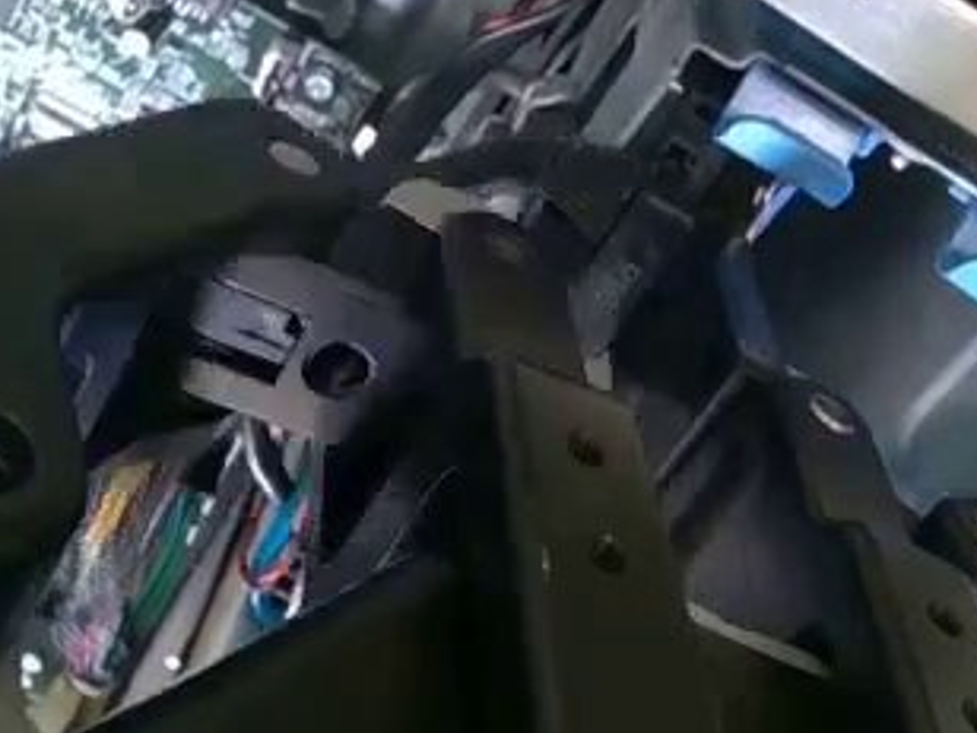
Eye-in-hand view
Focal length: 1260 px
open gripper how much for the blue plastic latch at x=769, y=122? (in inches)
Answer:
0.4 inches or so.
